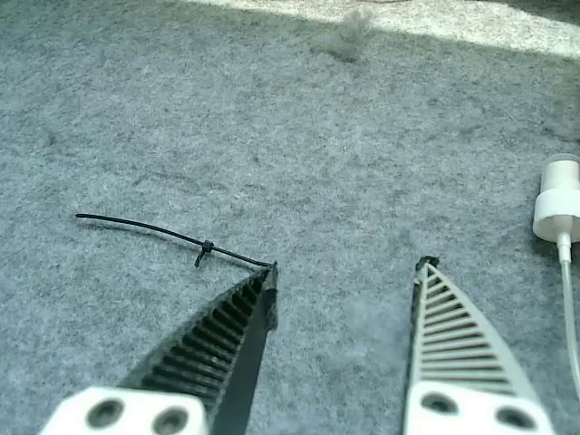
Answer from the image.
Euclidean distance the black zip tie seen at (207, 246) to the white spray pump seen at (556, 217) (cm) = 16.2
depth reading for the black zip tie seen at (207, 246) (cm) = 20.3
